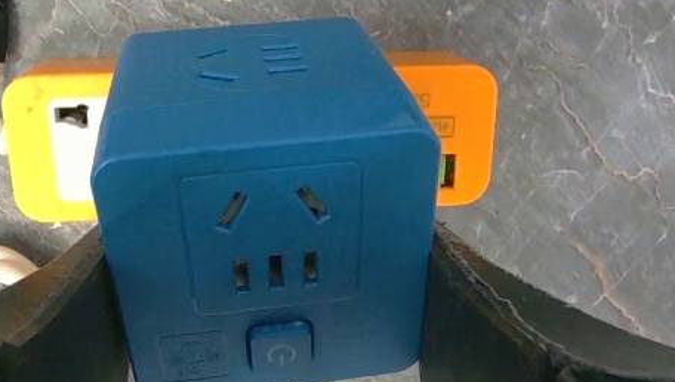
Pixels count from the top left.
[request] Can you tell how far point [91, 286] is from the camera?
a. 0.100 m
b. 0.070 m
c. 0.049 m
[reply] a. 0.100 m
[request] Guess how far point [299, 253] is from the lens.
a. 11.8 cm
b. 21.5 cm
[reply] a. 11.8 cm
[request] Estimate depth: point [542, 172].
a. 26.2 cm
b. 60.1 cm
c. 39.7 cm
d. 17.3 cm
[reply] a. 26.2 cm
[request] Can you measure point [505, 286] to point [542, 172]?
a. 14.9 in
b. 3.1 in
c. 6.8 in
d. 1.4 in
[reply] c. 6.8 in
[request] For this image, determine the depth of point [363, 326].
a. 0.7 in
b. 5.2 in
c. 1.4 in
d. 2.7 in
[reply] b. 5.2 in
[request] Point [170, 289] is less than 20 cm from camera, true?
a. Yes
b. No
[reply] a. Yes
